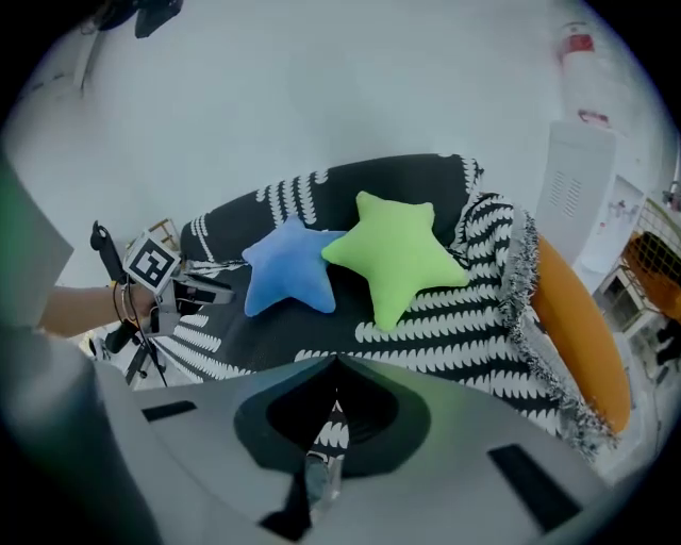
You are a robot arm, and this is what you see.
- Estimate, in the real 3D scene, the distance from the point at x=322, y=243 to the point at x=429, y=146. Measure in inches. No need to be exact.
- 18 inches.
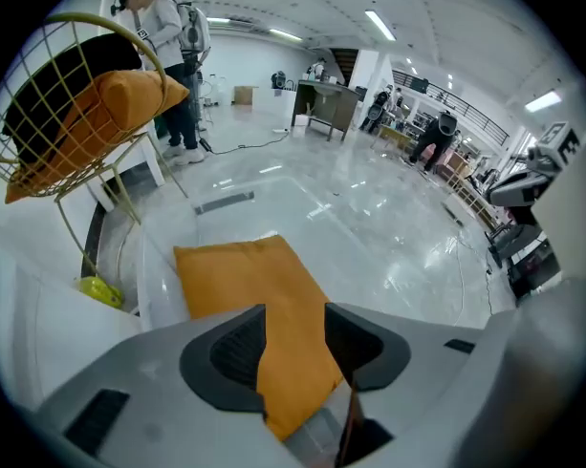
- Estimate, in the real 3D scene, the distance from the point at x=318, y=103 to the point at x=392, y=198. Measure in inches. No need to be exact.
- 75 inches.
